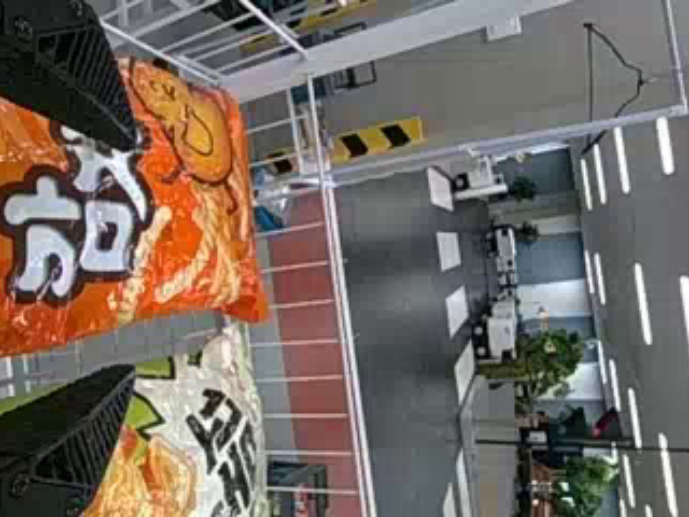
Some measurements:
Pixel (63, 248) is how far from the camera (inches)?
Somewhere near 7.1 inches.

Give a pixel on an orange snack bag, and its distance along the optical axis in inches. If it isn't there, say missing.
(108, 231), 7.9 inches

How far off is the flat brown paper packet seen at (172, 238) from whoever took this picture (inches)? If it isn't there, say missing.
missing

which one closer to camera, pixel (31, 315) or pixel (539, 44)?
I'd say pixel (31, 315).

